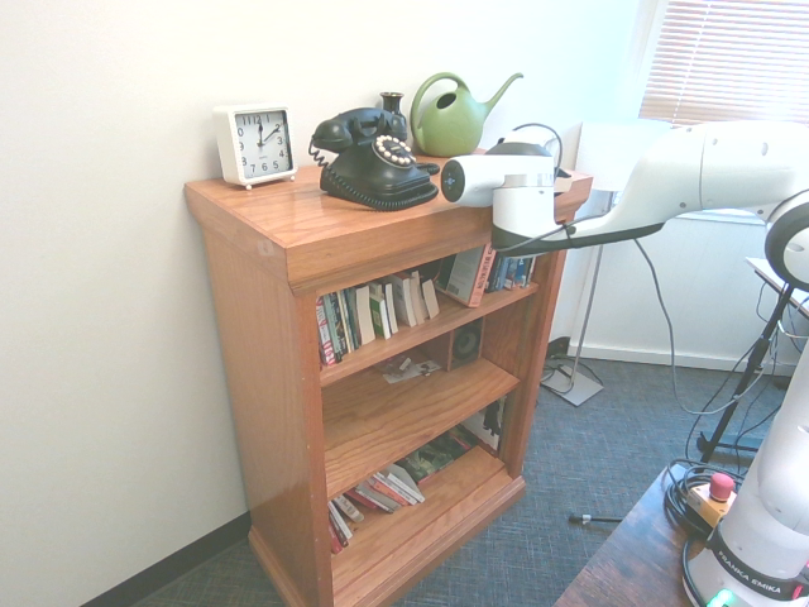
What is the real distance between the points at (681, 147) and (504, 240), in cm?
27.2
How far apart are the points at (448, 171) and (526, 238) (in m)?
0.17
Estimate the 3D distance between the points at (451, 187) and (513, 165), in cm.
10.8
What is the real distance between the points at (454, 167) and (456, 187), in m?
0.03
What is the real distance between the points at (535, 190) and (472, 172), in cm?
10.3
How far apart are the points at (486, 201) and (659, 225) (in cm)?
27.7
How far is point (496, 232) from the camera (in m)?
0.82
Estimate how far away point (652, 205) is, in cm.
67.6
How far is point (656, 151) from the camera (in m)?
0.66
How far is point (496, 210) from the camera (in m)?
0.82
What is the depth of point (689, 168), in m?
0.63
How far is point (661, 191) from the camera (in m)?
0.66
